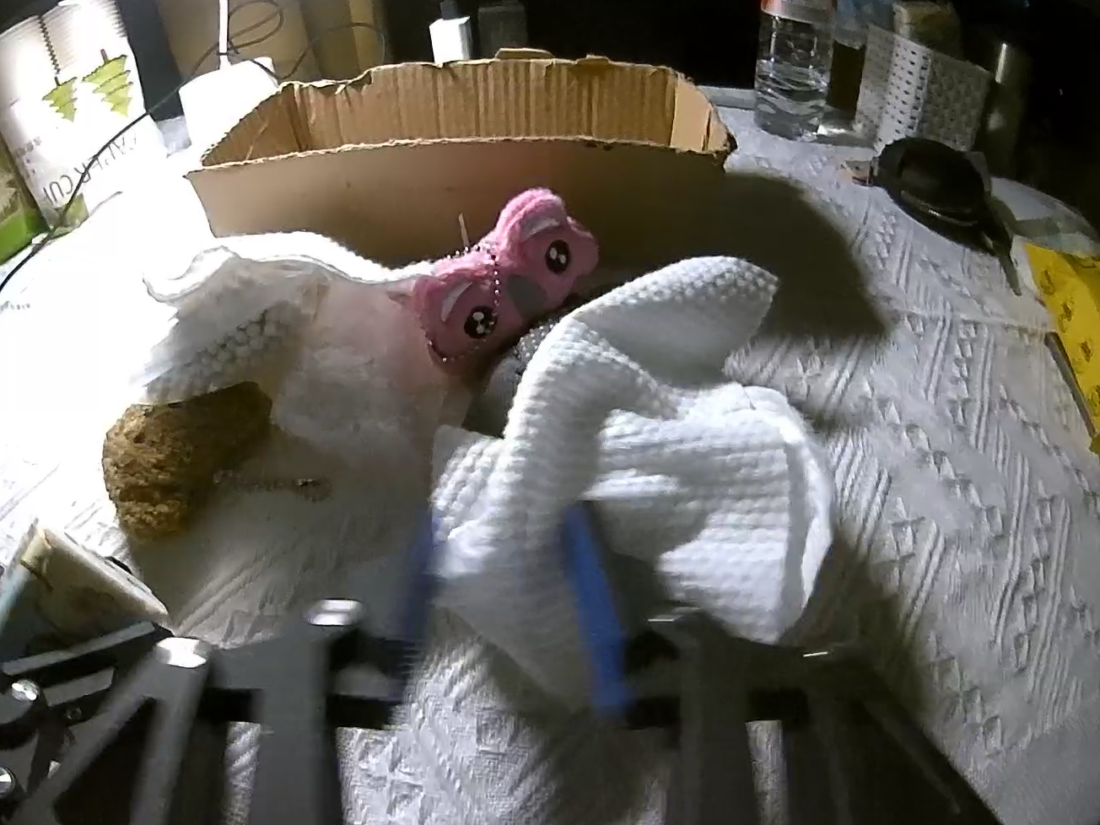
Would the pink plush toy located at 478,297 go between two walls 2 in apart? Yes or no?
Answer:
yes
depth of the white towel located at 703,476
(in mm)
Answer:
129 mm, roughly.
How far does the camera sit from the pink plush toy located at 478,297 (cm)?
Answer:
17.6 cm.
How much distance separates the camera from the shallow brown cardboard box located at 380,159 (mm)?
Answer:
The camera is 200 mm from the shallow brown cardboard box located at 380,159.
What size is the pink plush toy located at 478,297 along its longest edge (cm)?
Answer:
Roughly 6.9 cm at its longest.
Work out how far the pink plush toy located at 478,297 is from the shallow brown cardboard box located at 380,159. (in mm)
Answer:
Roughly 81 mm.
